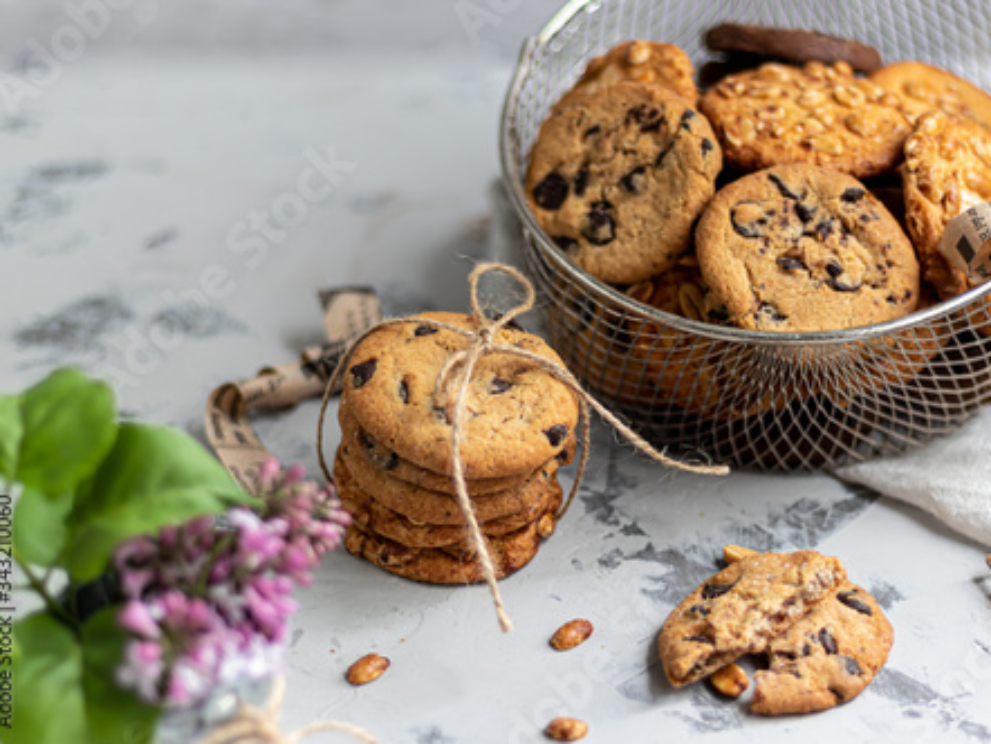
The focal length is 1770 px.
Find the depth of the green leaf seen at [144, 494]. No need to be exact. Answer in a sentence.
From the lens, the green leaf seen at [144, 494] is about 0.38 metres away.
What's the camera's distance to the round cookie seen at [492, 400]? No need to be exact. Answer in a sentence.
From where the picture was taken, the round cookie seen at [492, 400] is about 0.50 metres away.
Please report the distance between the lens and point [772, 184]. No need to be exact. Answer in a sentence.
As far as I can tell, point [772, 184] is 0.53 metres from the camera.
